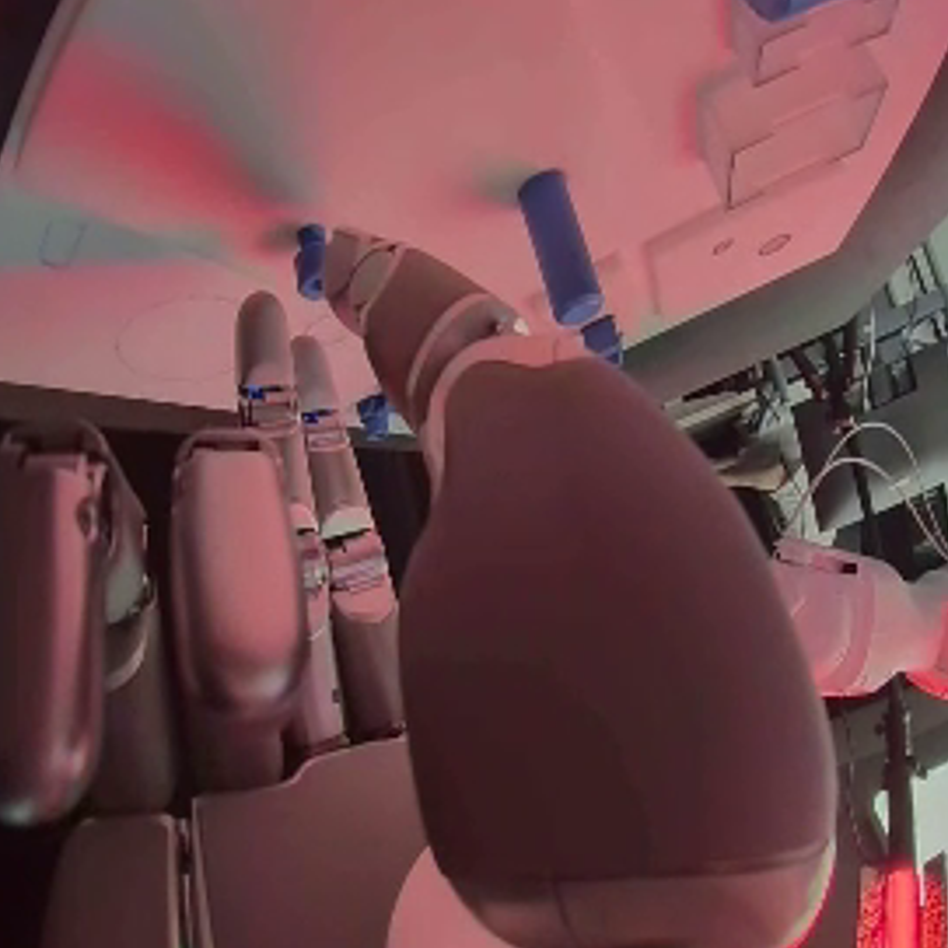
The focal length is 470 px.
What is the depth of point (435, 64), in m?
0.103
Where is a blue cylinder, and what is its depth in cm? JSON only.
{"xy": [568, 278], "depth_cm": 13.1}
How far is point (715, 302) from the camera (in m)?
0.318
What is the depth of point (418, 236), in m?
0.165
